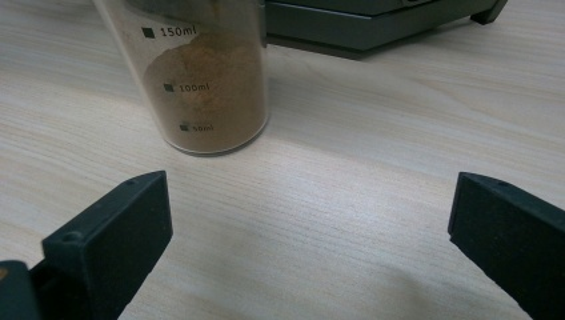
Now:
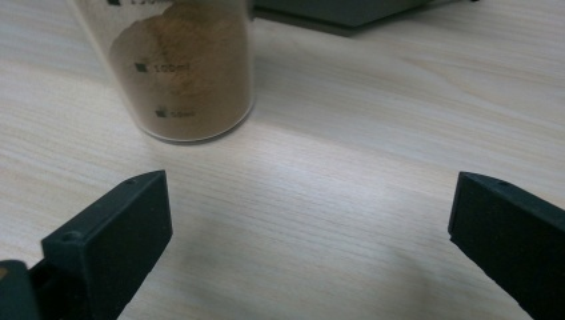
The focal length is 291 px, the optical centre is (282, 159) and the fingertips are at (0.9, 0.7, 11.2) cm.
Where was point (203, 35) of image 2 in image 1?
[223, 60]
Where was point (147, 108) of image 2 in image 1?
[172, 123]
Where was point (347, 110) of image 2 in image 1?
[355, 126]
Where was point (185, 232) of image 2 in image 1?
[201, 234]
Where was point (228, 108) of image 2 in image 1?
[243, 124]
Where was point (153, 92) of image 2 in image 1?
[178, 109]
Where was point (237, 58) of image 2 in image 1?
[252, 79]
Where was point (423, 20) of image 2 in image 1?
[432, 43]
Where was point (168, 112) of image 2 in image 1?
[190, 126]
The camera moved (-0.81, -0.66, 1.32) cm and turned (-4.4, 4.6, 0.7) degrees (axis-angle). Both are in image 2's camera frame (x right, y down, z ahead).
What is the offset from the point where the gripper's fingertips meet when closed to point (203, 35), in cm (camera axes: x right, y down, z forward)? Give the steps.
Same point in image 1: (223, 60)
Lens distortion: small, but the point shifts too little to triangulate reliably
Depth ≈ 11.9 cm
Right of the camera = (x - centre x) * depth / focal length = (203 - 282) * 11.9 / 291 = -3.2 cm
Down from the camera = (y - centre y) * depth / focal length = (35 - 159) * 11.9 / 291 = -5.1 cm
From the fingertips = (right, down, depth) - fingertips = (-3.2, -5.1, 11.9) - (0.9, 0.7, 11.2) = (-4.1, -5.8, 0.7) cm
Between the fingers? no
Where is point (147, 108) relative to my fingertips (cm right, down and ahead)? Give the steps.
Same point in image 1: (172, 123)
Lens distortion: small
Without the rotation = (172, 123) rotated by (4.4, -4.6, -0.7) degrees = (142, 100)
Shift in y = 100 - 108 = -8 px, too small to triangulate
Depth ≈ 14.3 cm
Right of the camera = (x - centre x) * depth / focal length = (147 - 282) * 14.3 / 291 = -6.6 cm
Down from the camera = (y - centre y) * depth / focal length = (108 - 159) * 14.3 / 291 = -2.5 cm
From the fingertips = (right, down, depth) - fingertips = (-6.6, -2.5, 14.3) - (0.9, 0.7, 11.2) = (-7.5, -3.2, 3.1) cm
Between the fingers? no
